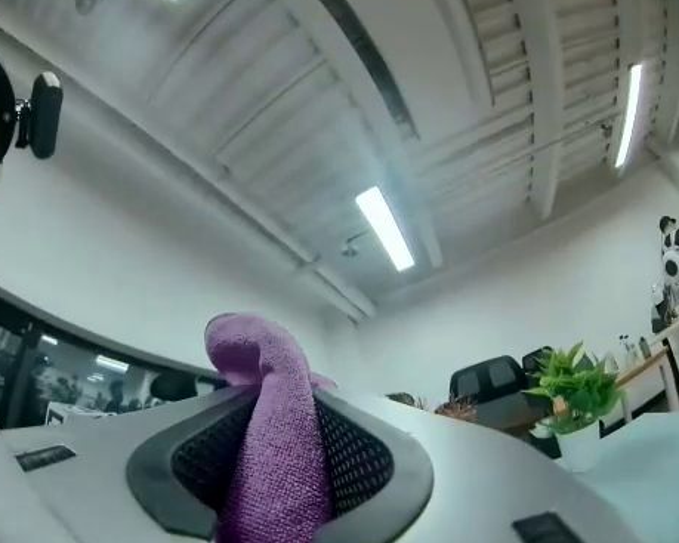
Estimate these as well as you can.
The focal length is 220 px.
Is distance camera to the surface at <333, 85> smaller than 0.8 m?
no
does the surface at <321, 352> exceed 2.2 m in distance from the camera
yes
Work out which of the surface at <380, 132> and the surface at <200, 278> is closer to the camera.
the surface at <380, 132>
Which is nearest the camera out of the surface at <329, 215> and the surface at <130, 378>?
the surface at <130, 378>
